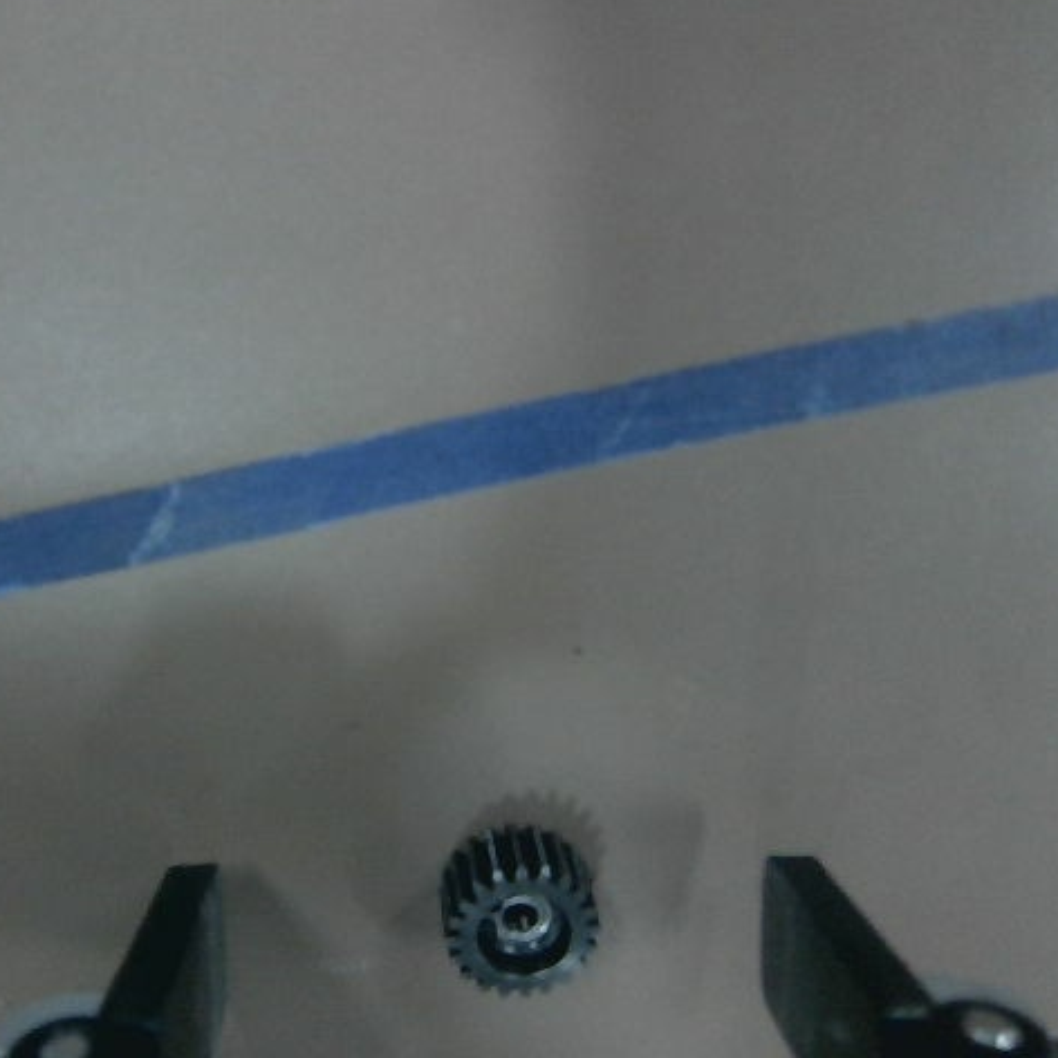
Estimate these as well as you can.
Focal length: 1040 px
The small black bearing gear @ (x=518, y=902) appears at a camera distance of 14.8 centimeters.
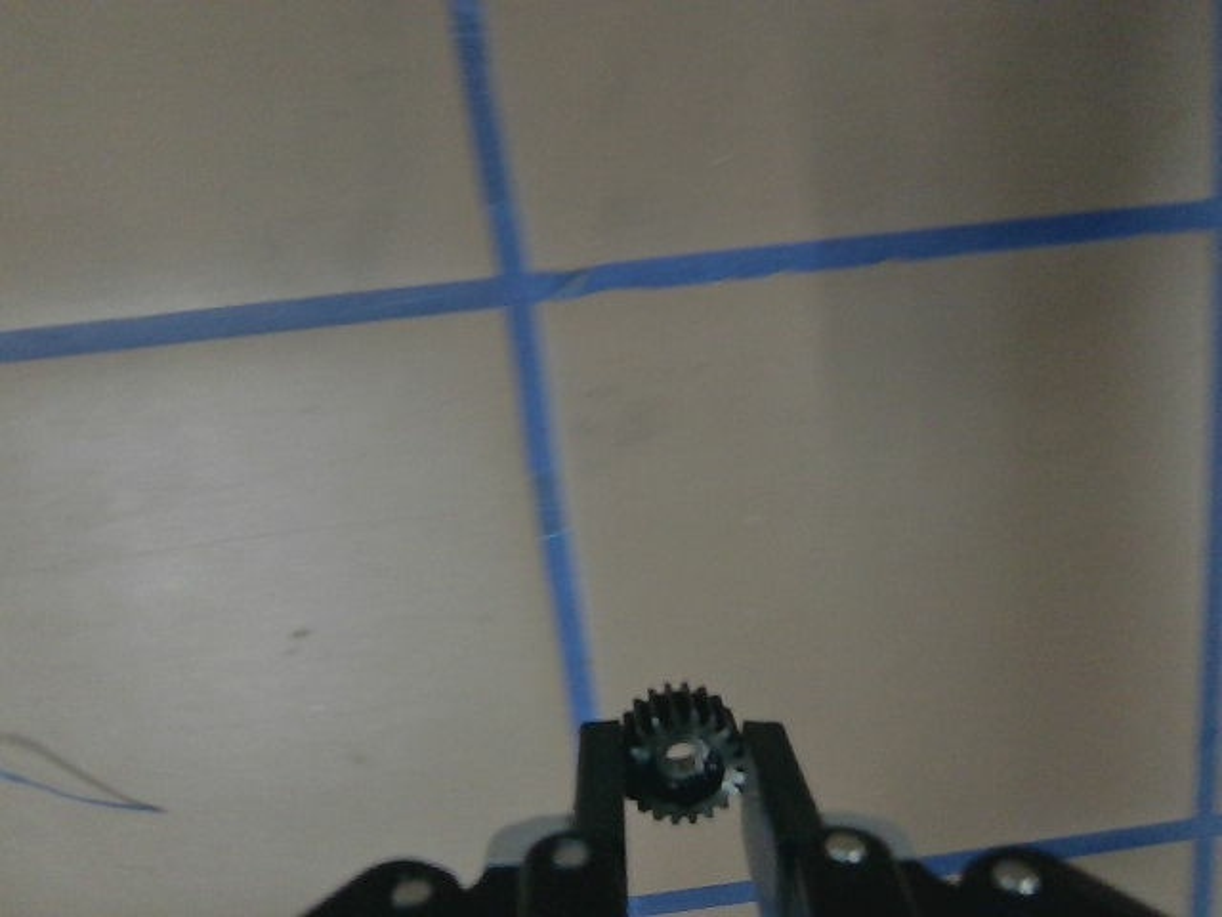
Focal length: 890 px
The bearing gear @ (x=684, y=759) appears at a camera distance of 14.5 centimeters.
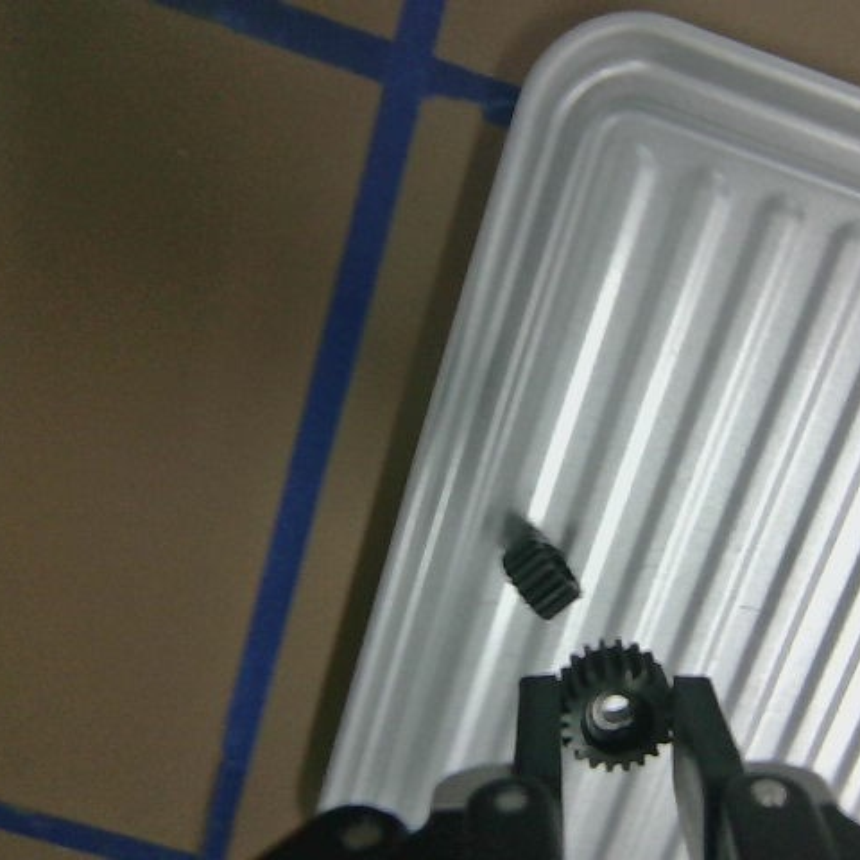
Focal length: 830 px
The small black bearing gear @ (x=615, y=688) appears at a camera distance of 14.9 centimeters.
